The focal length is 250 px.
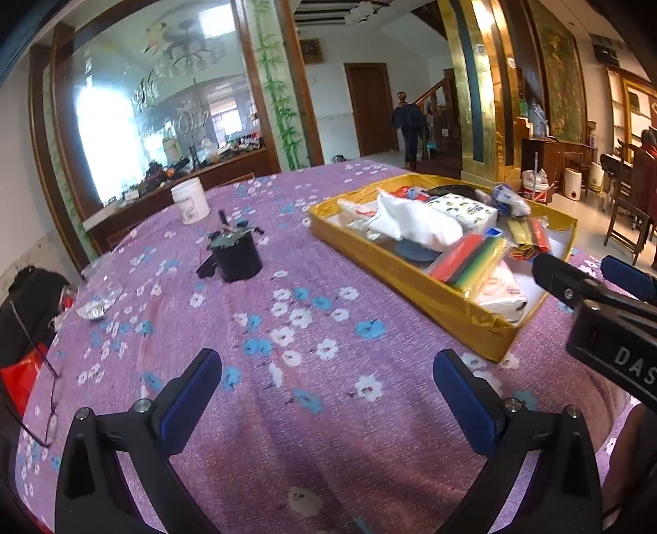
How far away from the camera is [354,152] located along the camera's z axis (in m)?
4.608

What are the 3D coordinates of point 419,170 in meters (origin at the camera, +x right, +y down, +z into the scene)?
(1.178, -1.365, 2.906)

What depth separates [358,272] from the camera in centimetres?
27.6

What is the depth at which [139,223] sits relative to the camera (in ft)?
3.573

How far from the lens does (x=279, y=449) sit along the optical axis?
0.424 feet

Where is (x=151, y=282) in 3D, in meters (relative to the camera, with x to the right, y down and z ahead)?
(-0.303, 0.010, 0.358)

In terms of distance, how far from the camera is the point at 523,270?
21.0 centimetres

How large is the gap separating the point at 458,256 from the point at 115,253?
786mm

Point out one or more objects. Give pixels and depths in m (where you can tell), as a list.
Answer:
- crumpled foil wrapper (94, 306)
- white jar (189, 201): 0.554 m
- black cup (235, 256): 0.291 m
- tray (411, 283): 0.204 m

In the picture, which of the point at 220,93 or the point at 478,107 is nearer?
the point at 220,93

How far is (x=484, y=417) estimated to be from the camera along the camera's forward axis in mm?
59

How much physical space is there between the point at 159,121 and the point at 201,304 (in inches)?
56.47

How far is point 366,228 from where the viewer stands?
267 mm

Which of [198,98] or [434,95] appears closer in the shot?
[198,98]

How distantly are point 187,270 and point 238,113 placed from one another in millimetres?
1226

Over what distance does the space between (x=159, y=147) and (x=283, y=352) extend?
1.556 metres

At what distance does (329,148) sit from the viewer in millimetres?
4406

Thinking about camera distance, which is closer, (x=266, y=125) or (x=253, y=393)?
(x=253, y=393)
